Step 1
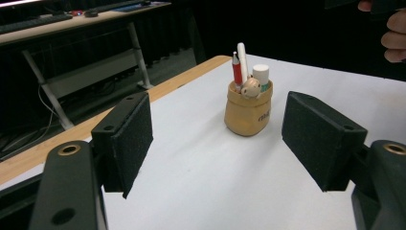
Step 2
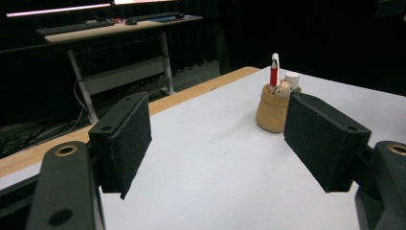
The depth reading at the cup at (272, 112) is 39.1 cm.
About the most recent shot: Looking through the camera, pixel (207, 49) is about 288.6 cm away.
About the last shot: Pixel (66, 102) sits 162.2 cm from the camera.
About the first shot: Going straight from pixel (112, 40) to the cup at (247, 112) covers 210.5 cm.
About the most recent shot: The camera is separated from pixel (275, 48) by 131.3 cm.
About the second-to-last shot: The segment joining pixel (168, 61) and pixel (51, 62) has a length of 122.8 cm.
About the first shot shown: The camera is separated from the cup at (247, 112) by 32.8 cm.
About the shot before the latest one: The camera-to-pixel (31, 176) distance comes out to 33.5 cm.
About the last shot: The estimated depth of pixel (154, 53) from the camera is 231.9 cm.
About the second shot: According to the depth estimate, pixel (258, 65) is 150.1 cm from the camera.
